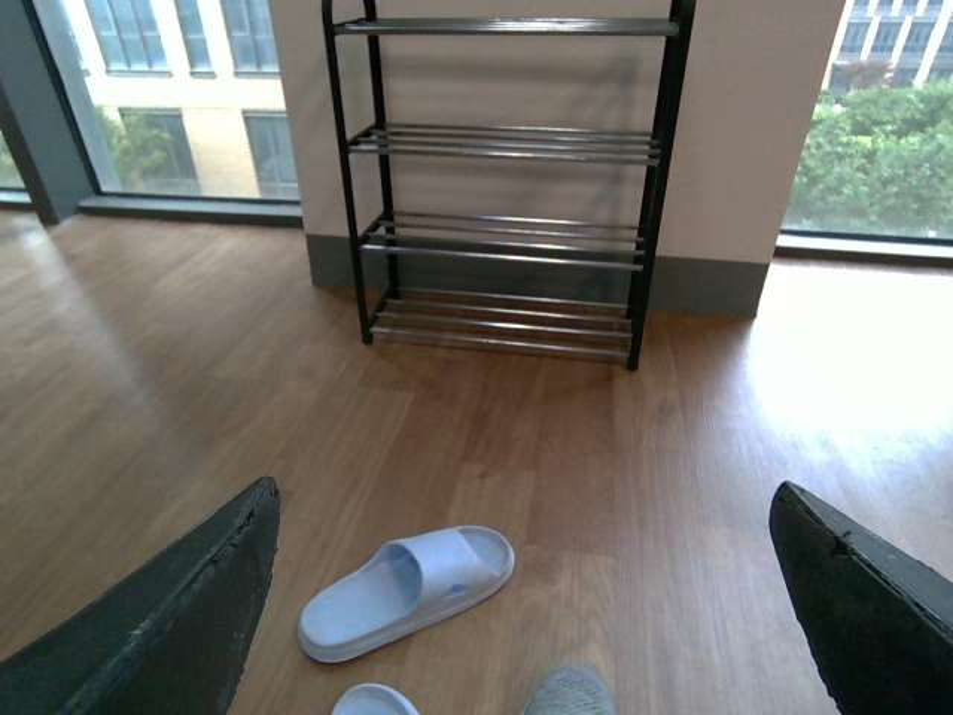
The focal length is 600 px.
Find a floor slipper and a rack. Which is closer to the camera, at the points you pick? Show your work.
Floor slipper: pixel (422, 580), depth ≈ 63.4 cm
Rack: pixel (492, 319), depth ≈ 122.9 cm
Compare the depths: 63.4 < 122.9
Closer to the camera: floor slipper
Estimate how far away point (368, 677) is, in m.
0.592
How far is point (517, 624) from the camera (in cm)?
63.6
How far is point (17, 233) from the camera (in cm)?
156.2
